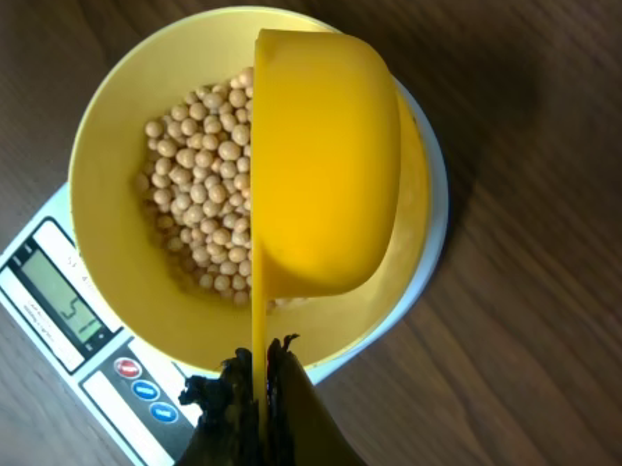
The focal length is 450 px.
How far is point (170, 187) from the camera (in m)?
0.18
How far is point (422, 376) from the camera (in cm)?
22.1
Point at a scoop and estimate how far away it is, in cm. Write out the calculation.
Pixel: (326, 100)
Edge pixels: (252, 223), (391, 228)
Span in the image = sqrt((391 - 252)**2 + (228 - 223)**2) = 139 px
Actual span ~ 2.9 cm
Distance = focal length * actual span / span in the image = 450 * 2.9 / 139 = 9.4 cm
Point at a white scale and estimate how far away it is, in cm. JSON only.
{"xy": [124, 379], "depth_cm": 23.0}
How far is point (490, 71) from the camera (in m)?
0.20
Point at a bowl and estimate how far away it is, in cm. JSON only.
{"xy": [195, 52], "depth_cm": 15.6}
